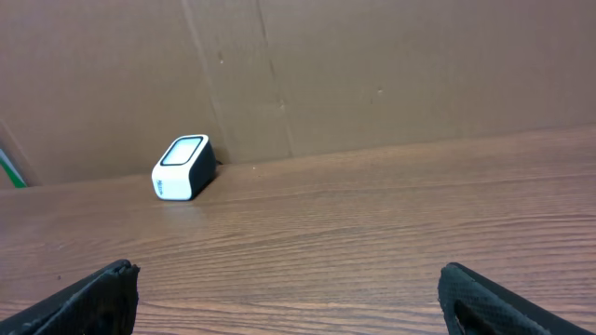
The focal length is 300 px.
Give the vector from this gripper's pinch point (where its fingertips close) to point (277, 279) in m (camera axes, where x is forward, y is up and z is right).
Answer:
(0.252, -0.096, -0.021)

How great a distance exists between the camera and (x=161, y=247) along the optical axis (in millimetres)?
451

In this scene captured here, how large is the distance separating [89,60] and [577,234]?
88.1cm

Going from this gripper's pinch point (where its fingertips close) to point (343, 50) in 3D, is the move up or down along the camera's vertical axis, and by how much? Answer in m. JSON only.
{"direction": "up", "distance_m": 0.245}

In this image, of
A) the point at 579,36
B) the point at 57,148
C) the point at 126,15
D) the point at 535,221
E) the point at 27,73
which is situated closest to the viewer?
the point at 535,221

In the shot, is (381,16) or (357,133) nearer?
(381,16)

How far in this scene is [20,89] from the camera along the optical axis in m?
0.736

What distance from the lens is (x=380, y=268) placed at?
0.332m

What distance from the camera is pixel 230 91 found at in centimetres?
62.6

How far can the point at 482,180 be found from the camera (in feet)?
1.441

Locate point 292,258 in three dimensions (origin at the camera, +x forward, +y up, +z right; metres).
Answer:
(0.374, -0.114, -0.003)

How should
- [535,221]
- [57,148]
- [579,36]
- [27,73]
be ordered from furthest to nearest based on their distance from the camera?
[57,148] → [27,73] → [579,36] → [535,221]

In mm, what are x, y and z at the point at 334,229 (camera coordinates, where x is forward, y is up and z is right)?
(408, -85, 53)

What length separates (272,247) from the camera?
15.83 inches

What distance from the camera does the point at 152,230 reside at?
50.1 centimetres

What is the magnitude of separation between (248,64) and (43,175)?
28.39 inches

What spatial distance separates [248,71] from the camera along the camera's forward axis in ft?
1.963

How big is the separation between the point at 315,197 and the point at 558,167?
35.6 cm

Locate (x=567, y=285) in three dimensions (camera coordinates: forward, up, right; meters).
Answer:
(0.269, -0.107, 0.245)

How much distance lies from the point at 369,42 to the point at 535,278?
0.423m

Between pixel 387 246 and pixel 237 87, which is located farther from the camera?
pixel 237 87

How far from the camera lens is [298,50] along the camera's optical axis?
56.3 centimetres

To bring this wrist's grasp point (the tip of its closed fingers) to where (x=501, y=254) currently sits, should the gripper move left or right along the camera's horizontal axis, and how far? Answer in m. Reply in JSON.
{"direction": "right", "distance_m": 0.217}

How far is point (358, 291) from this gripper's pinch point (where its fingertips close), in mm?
244

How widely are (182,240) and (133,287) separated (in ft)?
1.271

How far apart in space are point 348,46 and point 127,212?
521mm

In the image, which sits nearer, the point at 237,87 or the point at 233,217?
the point at 233,217
